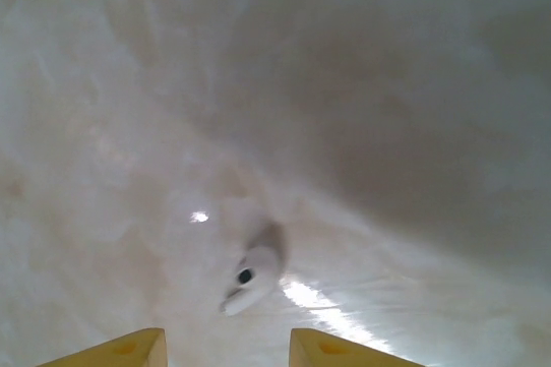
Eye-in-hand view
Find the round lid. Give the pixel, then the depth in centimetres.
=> I can't find the round lid in this picture.
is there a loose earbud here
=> yes
